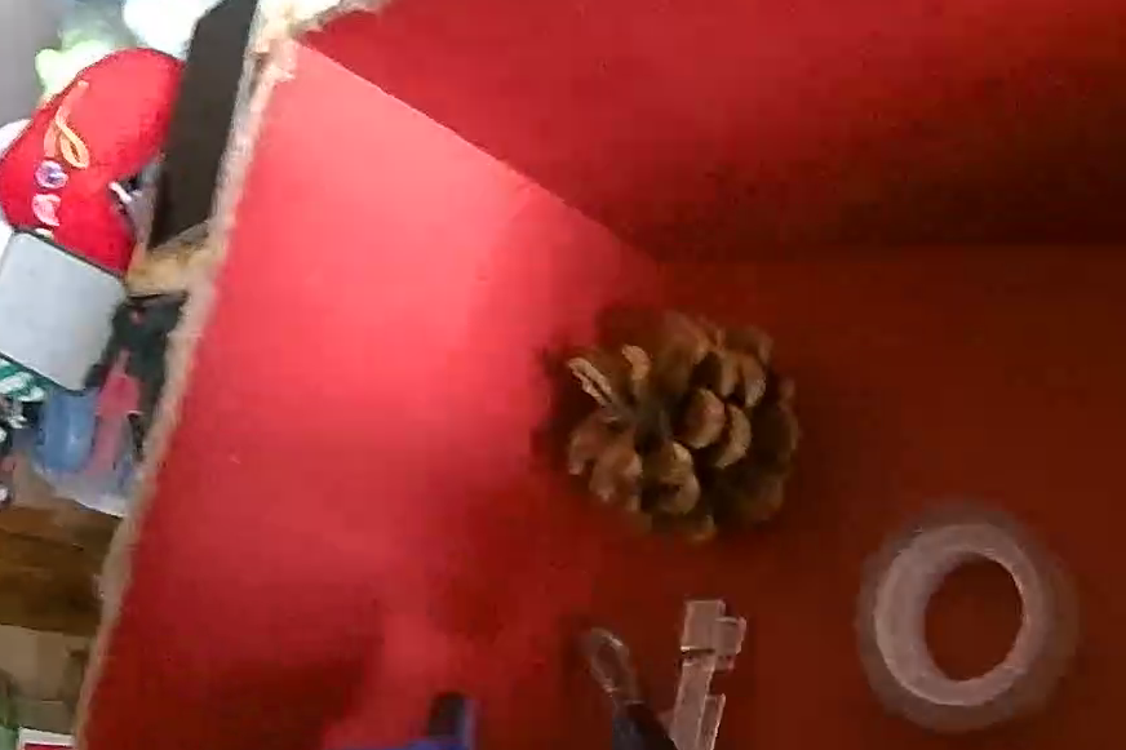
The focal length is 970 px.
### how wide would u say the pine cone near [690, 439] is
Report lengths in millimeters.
50

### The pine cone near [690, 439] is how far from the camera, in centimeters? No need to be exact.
20

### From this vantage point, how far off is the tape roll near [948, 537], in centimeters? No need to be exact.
18

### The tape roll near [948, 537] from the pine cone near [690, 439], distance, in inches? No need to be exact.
2

